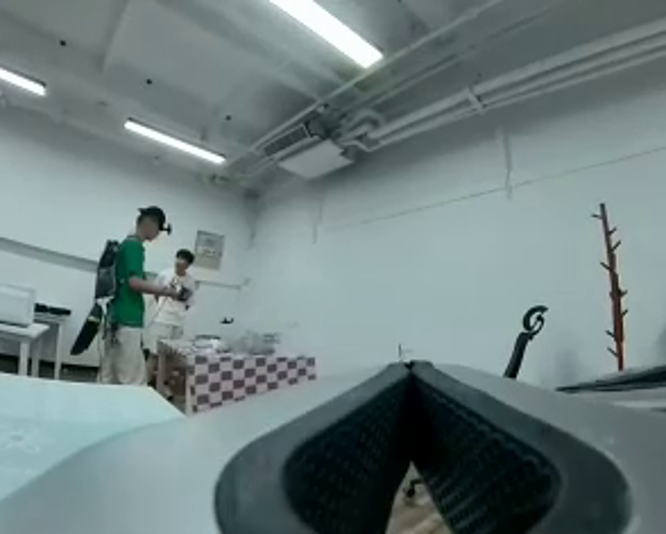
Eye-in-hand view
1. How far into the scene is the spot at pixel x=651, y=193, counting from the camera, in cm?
163.3 cm.
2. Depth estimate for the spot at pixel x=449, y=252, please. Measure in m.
2.859 m.
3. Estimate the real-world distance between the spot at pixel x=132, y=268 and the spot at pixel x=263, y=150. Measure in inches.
93.2 in.
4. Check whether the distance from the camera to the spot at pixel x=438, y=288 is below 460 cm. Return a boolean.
True
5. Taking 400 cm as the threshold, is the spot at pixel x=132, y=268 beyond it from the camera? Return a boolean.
False
